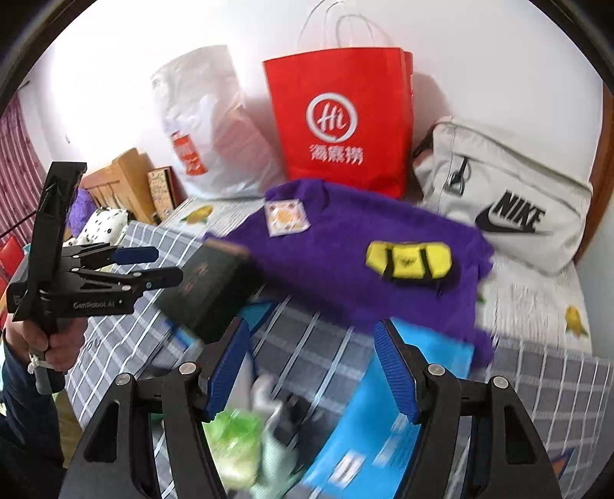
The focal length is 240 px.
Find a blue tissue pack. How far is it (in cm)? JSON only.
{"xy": [384, 422], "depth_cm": 13.6}
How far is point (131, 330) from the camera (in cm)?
27.6
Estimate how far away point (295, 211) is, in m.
0.388
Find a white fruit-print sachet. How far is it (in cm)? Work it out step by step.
Pixel: (286, 217)
Endpoints: (266, 220), (305, 213)
Size in pixels = sqrt((305 - 266)^2 + (220 - 213)^2) = 40 px
True size: about 6.7 cm
Distance = focal length * true size / size in pixels = 240 * 6.7 / 40 = 40.2 cm
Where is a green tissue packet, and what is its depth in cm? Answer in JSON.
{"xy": [234, 441], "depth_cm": 14.1}
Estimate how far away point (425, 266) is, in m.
0.266
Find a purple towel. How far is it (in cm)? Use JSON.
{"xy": [345, 261], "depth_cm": 31.7}
